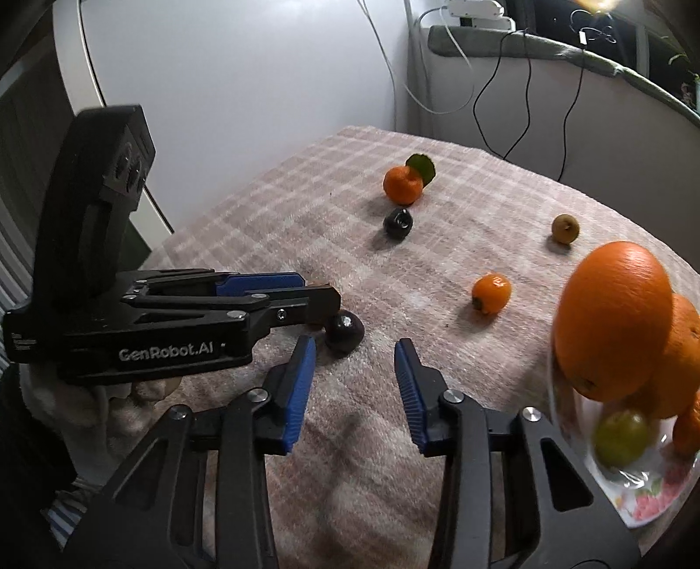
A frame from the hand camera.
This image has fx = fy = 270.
What's the camera depth reading for the small dark fruit seen at 344,331?
Answer:
I'd estimate 15.0 cm.
What's the grasp width for the small dark fruit seen at 344,331?
Answer:
About 2.4 cm, judging by the image.
